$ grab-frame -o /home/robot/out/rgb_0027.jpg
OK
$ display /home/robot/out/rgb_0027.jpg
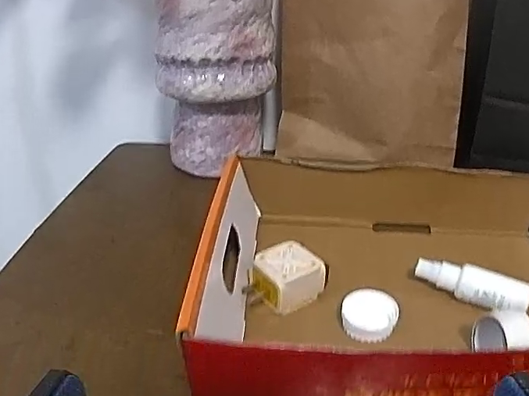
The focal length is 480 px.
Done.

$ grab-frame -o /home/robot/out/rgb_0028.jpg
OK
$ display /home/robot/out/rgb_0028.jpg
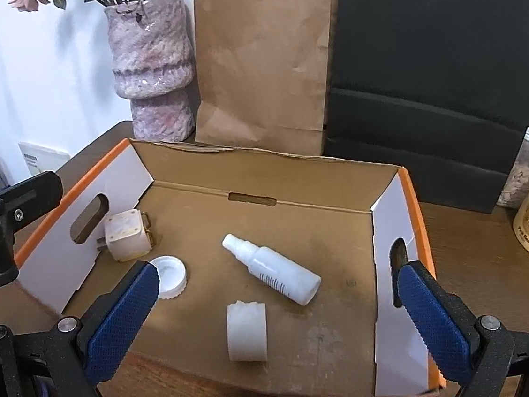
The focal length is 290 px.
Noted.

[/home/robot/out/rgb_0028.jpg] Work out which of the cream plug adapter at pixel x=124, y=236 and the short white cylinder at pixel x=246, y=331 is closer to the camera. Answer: Looks like the short white cylinder.
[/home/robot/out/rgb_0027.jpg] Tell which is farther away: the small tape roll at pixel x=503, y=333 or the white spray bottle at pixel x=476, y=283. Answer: The more distant is the white spray bottle.
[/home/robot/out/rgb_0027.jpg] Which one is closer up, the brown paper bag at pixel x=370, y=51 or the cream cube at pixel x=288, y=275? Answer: The cream cube, it seems.
